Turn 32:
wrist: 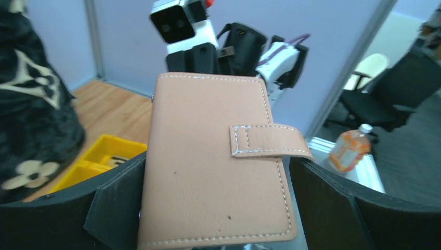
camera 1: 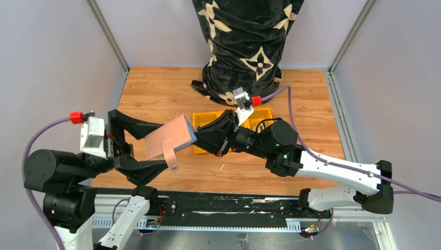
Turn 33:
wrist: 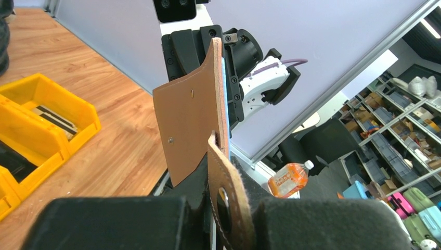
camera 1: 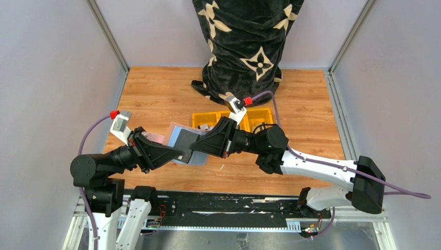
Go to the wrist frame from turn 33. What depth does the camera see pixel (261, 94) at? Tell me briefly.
Estimated at 564 mm.
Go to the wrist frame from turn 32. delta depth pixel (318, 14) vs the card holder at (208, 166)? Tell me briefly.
592 mm more distance.
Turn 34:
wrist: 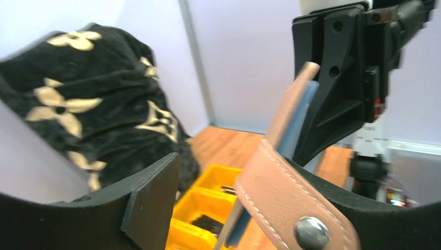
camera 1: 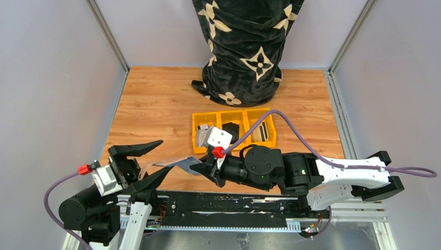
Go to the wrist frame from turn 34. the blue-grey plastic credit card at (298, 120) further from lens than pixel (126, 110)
No
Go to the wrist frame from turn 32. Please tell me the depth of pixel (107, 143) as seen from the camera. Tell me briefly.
Around 692 mm.
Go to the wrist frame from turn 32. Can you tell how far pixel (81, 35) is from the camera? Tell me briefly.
Pixel (81, 35) sits about 913 mm away.
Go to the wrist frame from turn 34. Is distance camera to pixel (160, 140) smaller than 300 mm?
No
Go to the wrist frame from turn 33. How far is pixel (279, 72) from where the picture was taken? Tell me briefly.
It's 484 mm away.
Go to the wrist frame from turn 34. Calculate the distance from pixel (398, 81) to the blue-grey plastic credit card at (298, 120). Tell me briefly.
~733 mm
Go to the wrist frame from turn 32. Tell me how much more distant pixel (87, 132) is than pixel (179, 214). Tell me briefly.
That's about 676 mm.
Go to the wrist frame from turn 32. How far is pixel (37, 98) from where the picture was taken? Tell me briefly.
About 524 mm.
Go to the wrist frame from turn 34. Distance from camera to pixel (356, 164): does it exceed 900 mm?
No
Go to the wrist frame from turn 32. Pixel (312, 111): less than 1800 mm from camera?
Yes
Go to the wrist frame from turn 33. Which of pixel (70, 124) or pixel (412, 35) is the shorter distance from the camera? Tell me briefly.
Should be pixel (70, 124).
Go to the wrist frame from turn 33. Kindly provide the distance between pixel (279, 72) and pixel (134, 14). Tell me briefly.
It's about 642 mm.
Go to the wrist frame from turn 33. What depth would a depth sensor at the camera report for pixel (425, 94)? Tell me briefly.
The camera is 4234 mm from pixel (425, 94).
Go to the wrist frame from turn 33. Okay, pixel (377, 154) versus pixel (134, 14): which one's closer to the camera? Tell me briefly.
The nearer one is pixel (134, 14).
